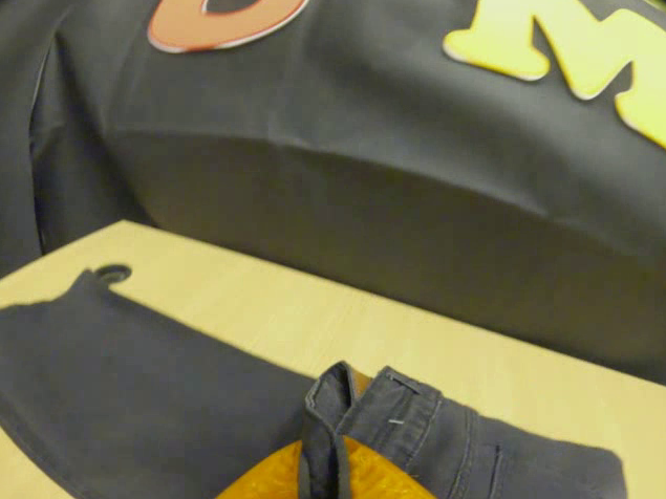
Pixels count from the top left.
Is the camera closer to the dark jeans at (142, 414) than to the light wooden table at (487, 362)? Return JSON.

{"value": true}

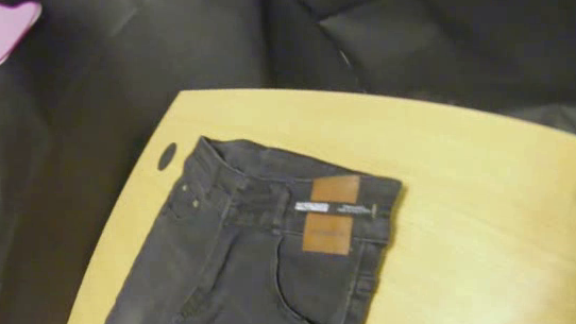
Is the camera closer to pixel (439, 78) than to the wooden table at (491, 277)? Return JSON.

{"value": false}

